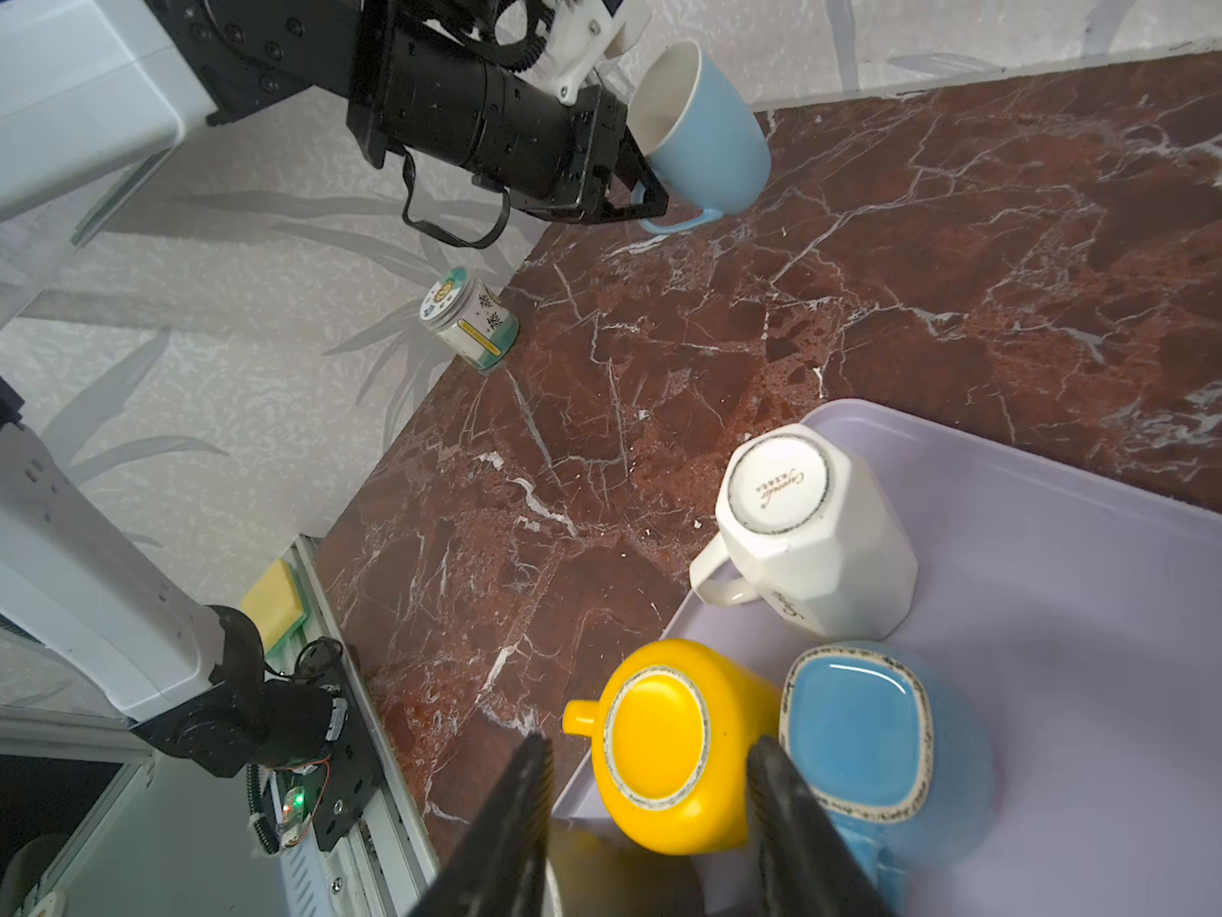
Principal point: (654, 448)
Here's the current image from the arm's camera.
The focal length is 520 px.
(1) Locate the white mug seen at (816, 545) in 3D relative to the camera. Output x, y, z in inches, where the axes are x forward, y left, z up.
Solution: (8.3, -2.8, -1.3)
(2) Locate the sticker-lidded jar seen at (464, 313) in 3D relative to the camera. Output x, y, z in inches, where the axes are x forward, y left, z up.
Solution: (23.4, 8.0, 6.3)
